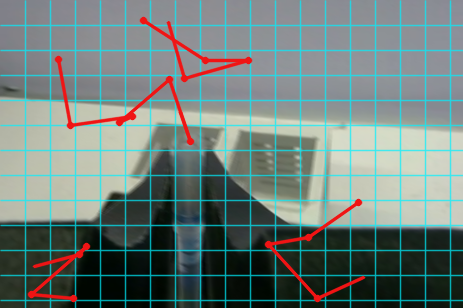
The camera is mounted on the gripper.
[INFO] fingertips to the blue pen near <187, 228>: 3.2 centimetres
